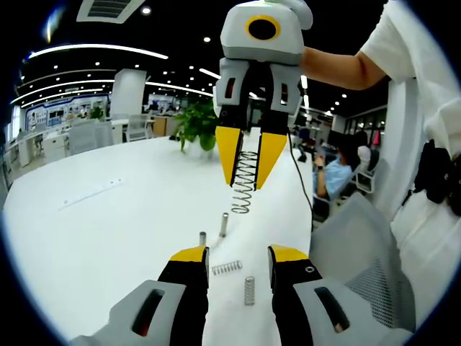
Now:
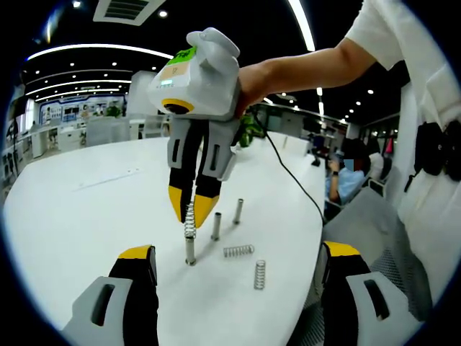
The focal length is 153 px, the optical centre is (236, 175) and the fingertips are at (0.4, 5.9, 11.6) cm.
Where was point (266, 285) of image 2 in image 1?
[256, 301]
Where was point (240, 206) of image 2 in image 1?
[226, 220]
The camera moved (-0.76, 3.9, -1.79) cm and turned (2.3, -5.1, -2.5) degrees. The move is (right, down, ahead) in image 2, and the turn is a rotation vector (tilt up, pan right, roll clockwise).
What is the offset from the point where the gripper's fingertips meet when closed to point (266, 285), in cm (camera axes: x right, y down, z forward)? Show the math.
Same point in image 1: (256, 301)
Lens distortion: too large to triangulate
Estimated depth ≈ 18.9 cm
Right of the camera ≈ 4.6 cm
Down from the camera ≈ 16.9 cm
From the fingertips = (right, down, depth) - fingertips = (4.6, 16.9, 18.9) - (0.4, 5.9, 11.6) = (4.2, 11.0, 7.3) cm
Between the fingers? no
